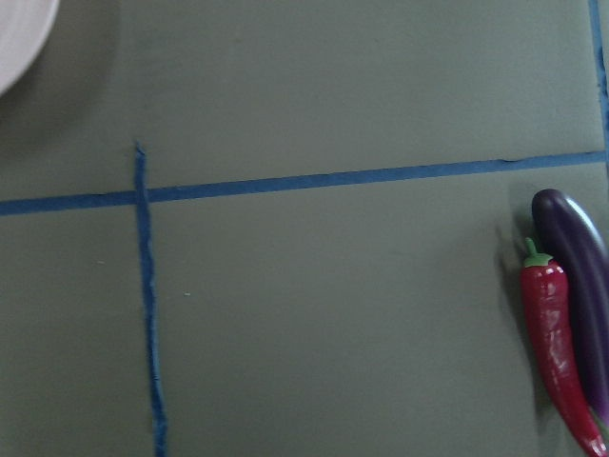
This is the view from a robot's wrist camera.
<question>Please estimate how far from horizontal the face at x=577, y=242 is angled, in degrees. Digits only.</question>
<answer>19</answer>
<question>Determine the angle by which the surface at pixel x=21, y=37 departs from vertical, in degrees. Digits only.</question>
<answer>85</answer>
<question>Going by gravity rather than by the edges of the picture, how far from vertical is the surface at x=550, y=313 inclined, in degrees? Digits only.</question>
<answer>74</answer>
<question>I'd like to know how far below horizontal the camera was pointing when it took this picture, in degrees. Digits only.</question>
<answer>80</answer>
